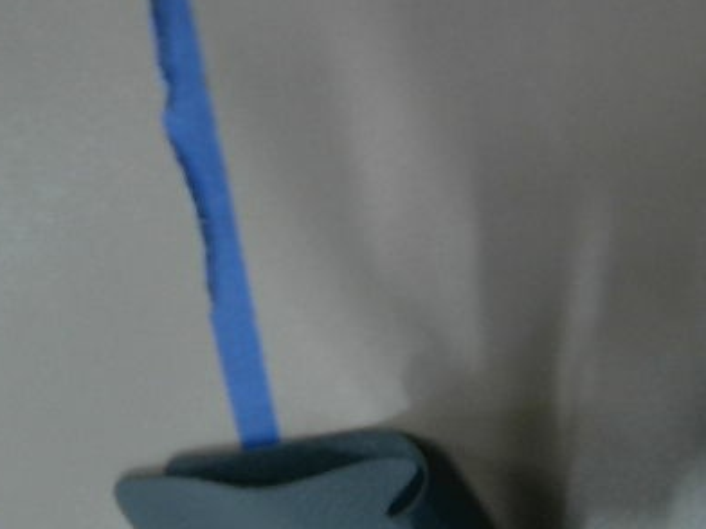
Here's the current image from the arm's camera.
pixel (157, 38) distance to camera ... 5 in.
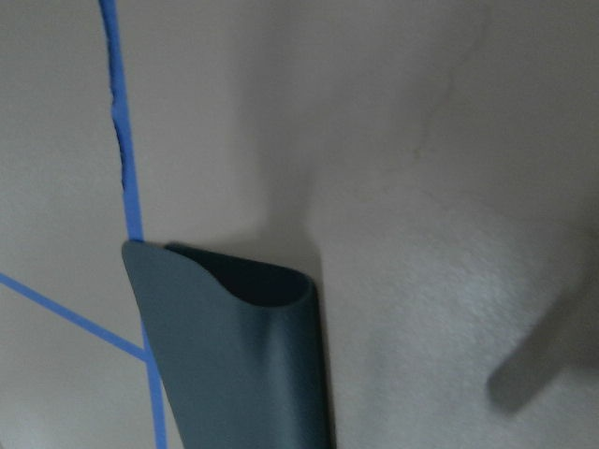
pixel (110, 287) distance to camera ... 9 in.
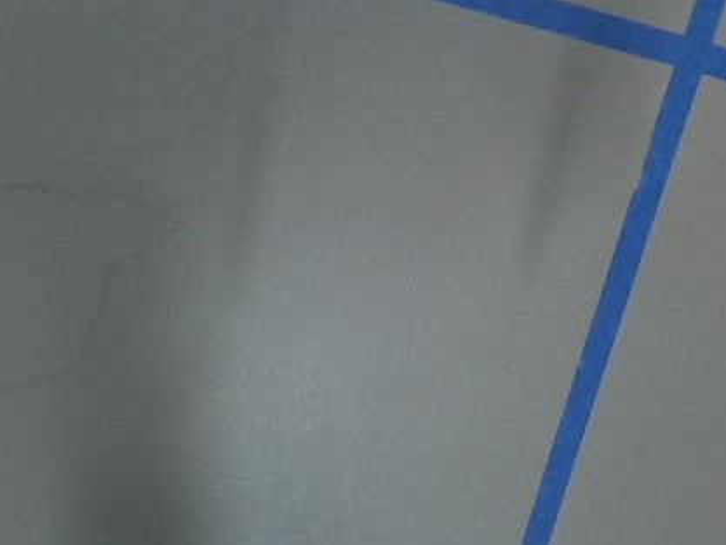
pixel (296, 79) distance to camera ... 10 in.
